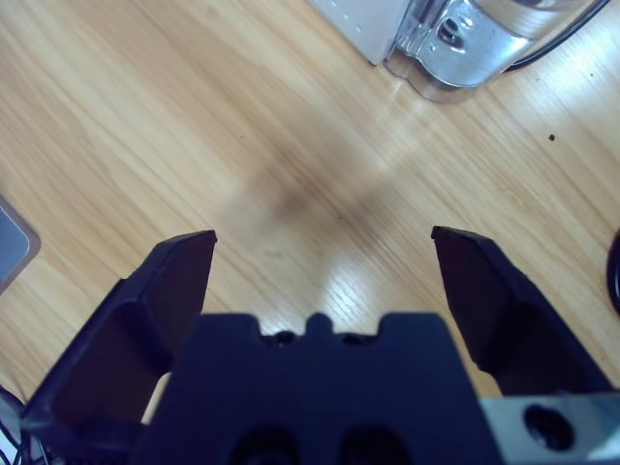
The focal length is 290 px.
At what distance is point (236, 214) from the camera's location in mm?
215

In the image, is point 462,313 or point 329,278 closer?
point 462,313

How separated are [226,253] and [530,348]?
7.52 inches

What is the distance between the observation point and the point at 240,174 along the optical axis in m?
0.214

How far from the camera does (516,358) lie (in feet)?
0.246

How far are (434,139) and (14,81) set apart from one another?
1.062 ft

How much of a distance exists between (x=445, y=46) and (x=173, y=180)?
0.199 metres

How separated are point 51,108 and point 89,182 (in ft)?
0.206

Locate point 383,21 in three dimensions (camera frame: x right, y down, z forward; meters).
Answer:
(0.039, -0.135, 0.171)

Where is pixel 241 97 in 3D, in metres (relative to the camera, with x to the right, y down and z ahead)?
(-0.056, -0.110, 0.212)

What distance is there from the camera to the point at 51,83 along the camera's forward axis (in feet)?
0.680

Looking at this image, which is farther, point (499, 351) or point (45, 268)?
point (45, 268)

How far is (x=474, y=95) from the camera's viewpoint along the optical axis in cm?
21.6

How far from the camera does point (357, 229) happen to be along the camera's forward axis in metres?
0.219

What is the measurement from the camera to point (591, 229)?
22.4cm

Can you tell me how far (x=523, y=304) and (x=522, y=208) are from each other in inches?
7.47

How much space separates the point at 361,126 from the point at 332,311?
0.142 metres

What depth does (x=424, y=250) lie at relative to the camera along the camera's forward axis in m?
0.221

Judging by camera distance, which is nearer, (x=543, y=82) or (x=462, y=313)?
(x=462, y=313)

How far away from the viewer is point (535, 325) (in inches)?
2.75

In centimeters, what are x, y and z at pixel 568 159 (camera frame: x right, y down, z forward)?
(19.5, -6.8, 22.1)
